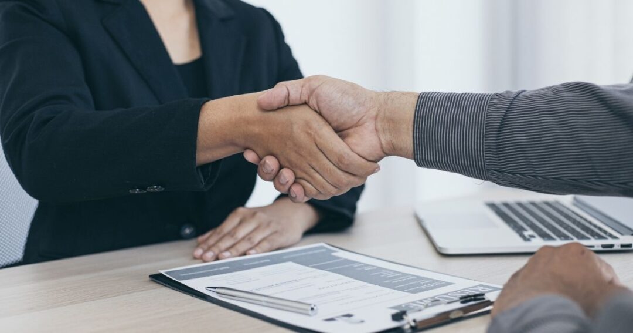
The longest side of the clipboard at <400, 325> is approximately 0.270 metres.
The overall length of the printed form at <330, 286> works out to 0.305 metres.
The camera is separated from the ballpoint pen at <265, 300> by 0.784 metres.
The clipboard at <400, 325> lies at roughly 0.723 metres from the camera.
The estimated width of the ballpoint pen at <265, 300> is 0.009 metres.
